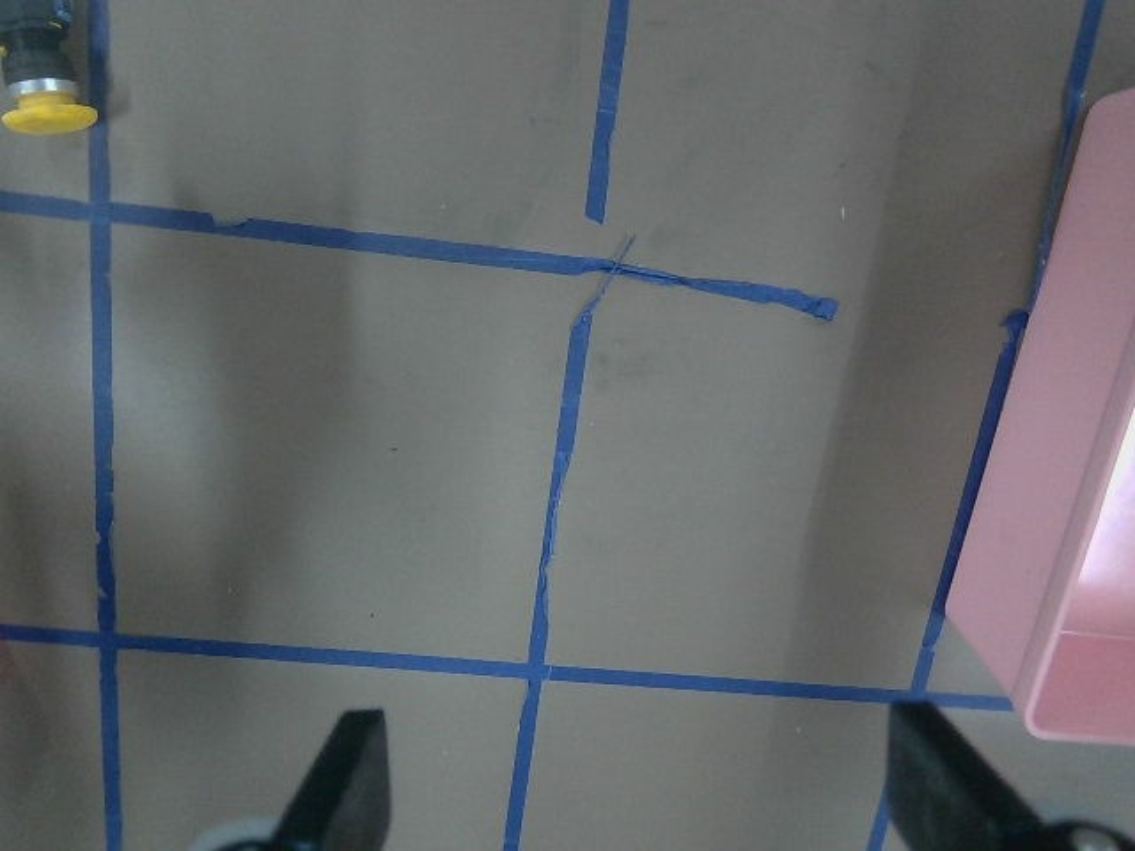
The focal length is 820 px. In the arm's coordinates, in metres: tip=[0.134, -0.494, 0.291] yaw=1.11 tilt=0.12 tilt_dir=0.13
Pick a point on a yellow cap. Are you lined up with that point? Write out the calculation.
Yellow cap: pixel (45, 114)
Where the gripper would land: (559, 425)
Gap right in the picture ≈ -0.224 m
Gap up in the picture ≈ 0.158 m
Picture right, in the arm's axes = (cos(yaw), sin(yaw)) = (cos(1.11), sin(1.11)) = (0.445, 0.896)
Picture up, in the arm's axes = (-sin(yaw), cos(yaw)) = (-0.896, 0.445)
Move = gap right × picture right + gap up × picture up = -0.224 × (0.445, 0.896) + 0.158 × (-0.896, 0.445) = (-0.241, -0.130) m
Target = tip + move = (0.134, -0.494) + (-0.241, -0.130) = (-0.107, -0.624) m
Distance to move = √((-0.241)² + (-0.130)²) = 0.274 m
Lined up (within 0.02 m)? 0.274 ≥ 0.02, so no
